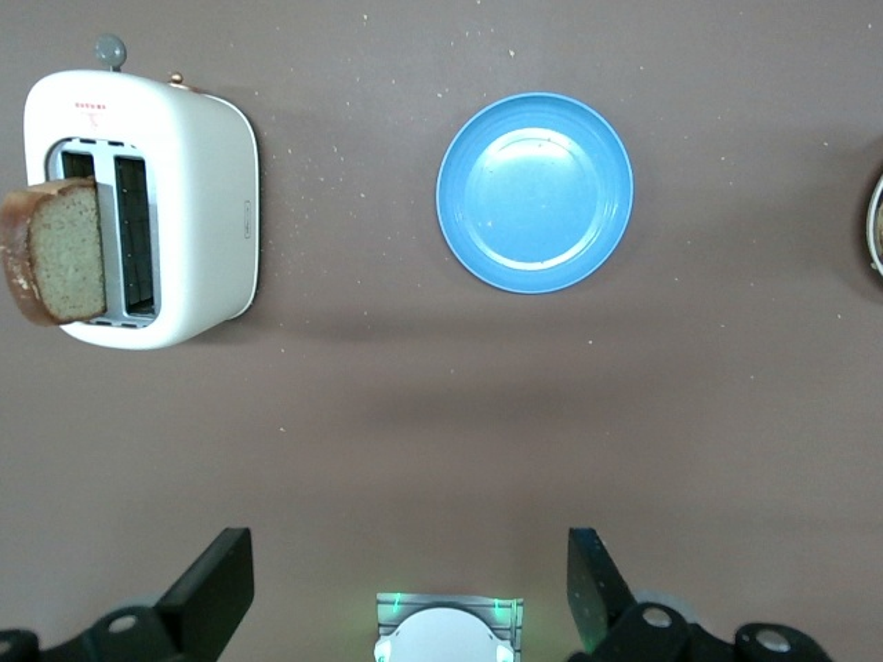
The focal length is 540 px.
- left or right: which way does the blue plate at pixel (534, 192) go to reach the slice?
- Left
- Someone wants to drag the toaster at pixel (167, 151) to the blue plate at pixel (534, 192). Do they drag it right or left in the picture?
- Right
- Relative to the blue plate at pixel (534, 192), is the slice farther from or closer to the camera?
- Closer
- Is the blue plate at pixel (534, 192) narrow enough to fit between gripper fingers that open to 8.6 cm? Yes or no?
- No
